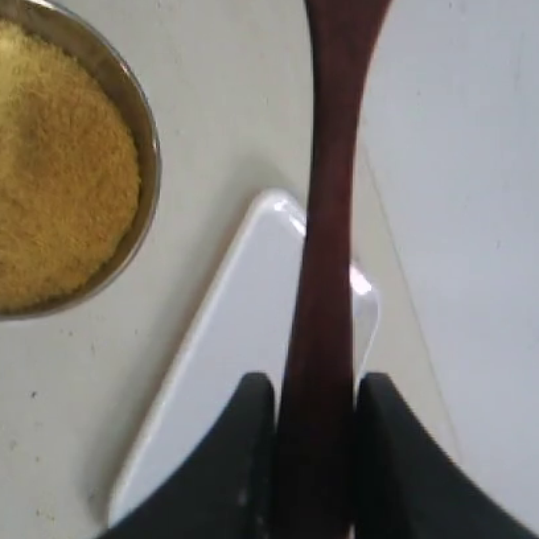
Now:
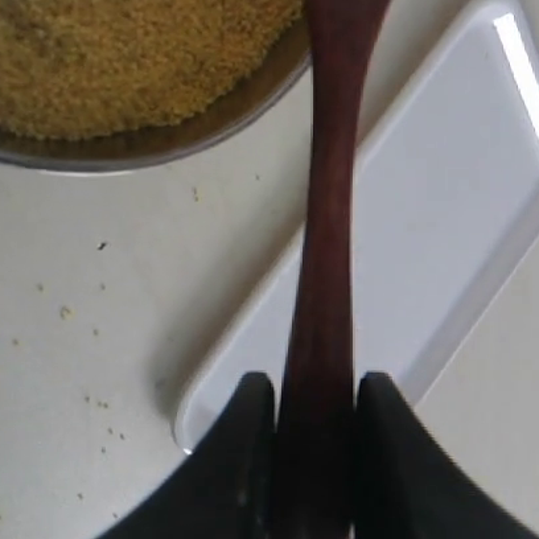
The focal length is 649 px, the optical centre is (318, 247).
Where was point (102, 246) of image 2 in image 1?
[33, 394]
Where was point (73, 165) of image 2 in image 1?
[16, 319]
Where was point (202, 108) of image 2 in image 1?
[83, 283]
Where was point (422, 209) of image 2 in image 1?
[266, 337]
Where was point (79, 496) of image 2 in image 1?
out of view
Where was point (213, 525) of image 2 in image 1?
on the gripper
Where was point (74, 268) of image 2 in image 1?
[17, 412]
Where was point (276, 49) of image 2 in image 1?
[120, 245]
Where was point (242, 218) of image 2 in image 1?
[129, 362]
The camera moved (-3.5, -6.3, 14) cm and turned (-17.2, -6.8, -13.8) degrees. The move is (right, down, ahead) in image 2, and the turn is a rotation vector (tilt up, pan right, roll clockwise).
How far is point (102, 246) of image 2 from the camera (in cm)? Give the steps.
In image 1: (33, 394)
Lens distortion: small
Corrected for the turn = (33, 394) rotated by (17.2, 6.8, 13.8) degrees = (120, 137)
Disparity in y = 137 - 246 = -109 px
Pixels from centre = 137 - 247 = -110 px
Depth = (focal length × move down - pixels from centre × move ahead) / disparity = (649 × (-6.3) - (-110) × 14) / (-109) = (-4088.7 - (-1540)) / (-109) = -2548.7 / (-109) = 23.4 cm
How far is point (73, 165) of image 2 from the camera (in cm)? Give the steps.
In image 1: (16, 319)
Lens distortion: small
Corrected for the turn = (16, 319) rotated by (17.2, 6.8, 13.8) degrees = (113, 61)
Disparity in y = 61 - 165 = -104 px
Pixels from centre = 61 - 247 = -186 px
Depth = (focal length × move down - pixels from centre × move ahead) / disparity = (649 × (-6.3) - (-186) × 14) / (-104) = (-4088.7 - (-2604)) / (-104) = -1484.7 / (-104) = 14.3 cm
